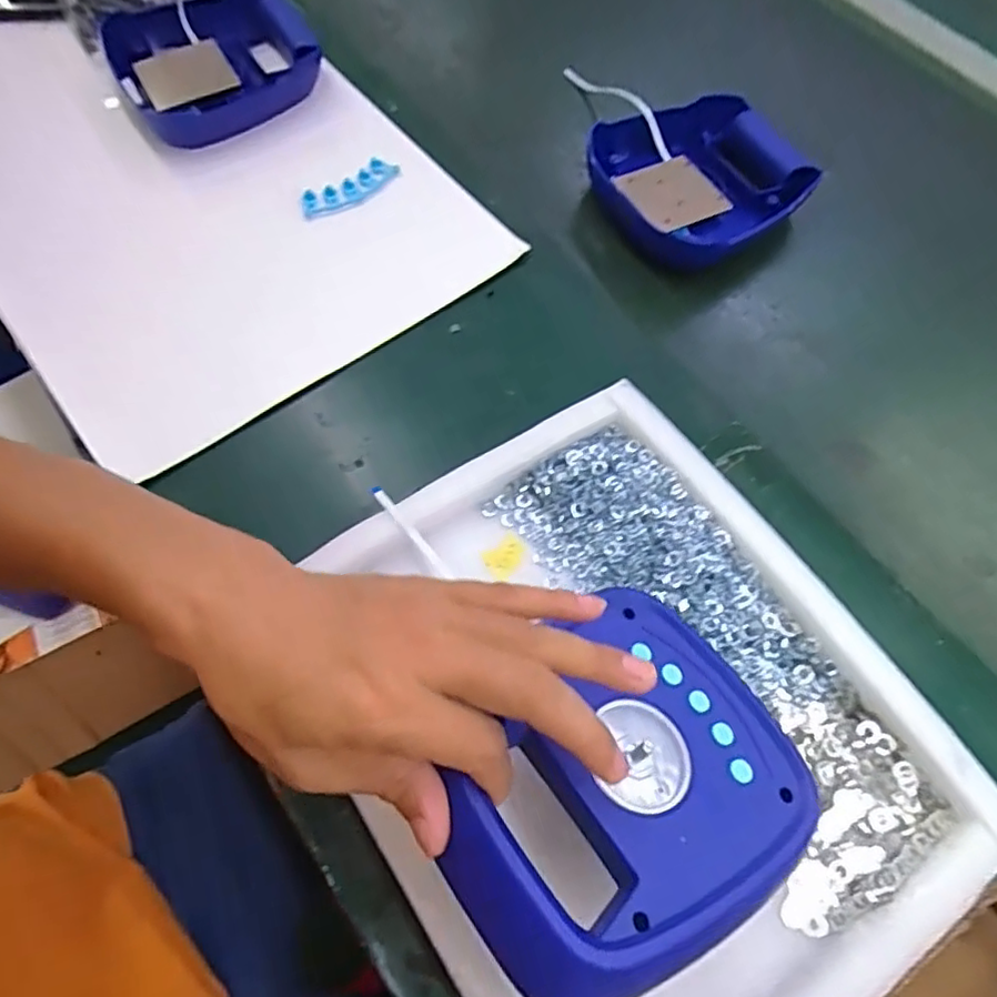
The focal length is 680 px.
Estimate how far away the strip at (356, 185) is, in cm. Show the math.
Endpoints: (302, 212), (398, 165)
Physical size ≈ 9.7 cm
Apparent size = sqrt((398 - 302)^2 + (212 - 165)^2) = 107 px
Distance from the camera = focal length * physical size / apparent size = 680 * 9.7 / 107 = 61.6 cm
